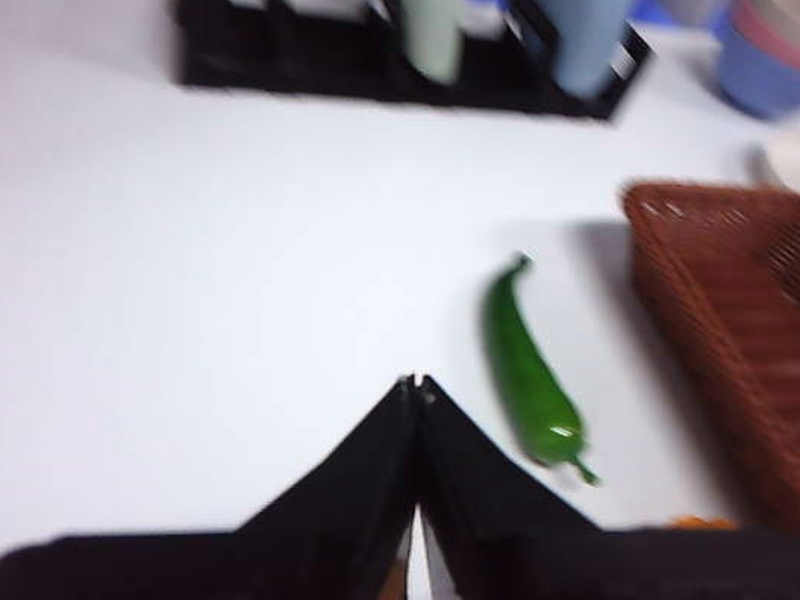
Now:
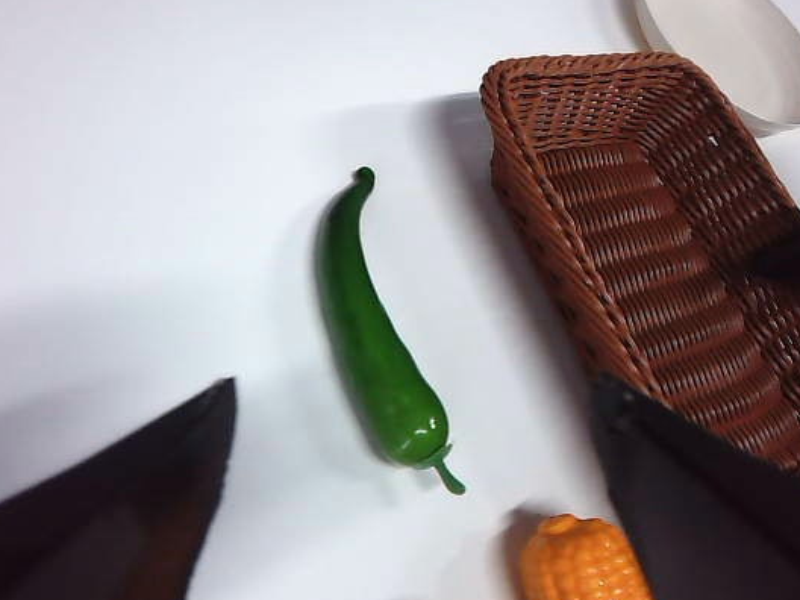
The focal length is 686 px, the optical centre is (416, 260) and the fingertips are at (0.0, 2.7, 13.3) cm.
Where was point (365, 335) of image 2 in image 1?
[519, 357]
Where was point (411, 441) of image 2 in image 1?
[555, 439]
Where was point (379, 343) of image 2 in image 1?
[530, 363]
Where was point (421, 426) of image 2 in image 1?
[563, 429]
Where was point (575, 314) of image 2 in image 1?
[704, 378]
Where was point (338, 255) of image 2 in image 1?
[499, 302]
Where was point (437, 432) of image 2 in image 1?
[576, 438]
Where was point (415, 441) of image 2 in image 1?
[558, 440]
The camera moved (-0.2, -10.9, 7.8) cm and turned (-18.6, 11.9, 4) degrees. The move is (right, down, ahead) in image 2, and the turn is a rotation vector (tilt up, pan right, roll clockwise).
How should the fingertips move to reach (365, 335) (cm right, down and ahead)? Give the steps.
In image 1: (519, 357)
Lens distortion: small
Corrected for the turn = (519, 357) rotated by (18.6, -11.9, -4) degrees = (373, 129)
Parallax in y = 129 - 335 = -206 px
Pixels from centre = 129 - 260 = -131 px
Depth = (focal length * move down - pixels from centre * move ahead) / parallax = (686 * (-10.9) - (-131) * 7.8) / (-206) = (-7477.4 - (-1021.8)) / (-206) = -6455.6 / (-206) = 31.3 cm
Right of the camera = (x - centre x) * depth / focal length = (365 - 416) * 31.3 / 686 = -2.3 cm
Down from the camera = (y - centre y) * depth / focal length = (335 - 260) * 31.3 / 686 = 3.4 cm
Offset = (right, down, depth) - fingertips = (-2.3, 3.4, 31.3) - (0.0, 2.7, 13.3) = (-2.3, 0.7, 18.0) cm
Between the fingers? no
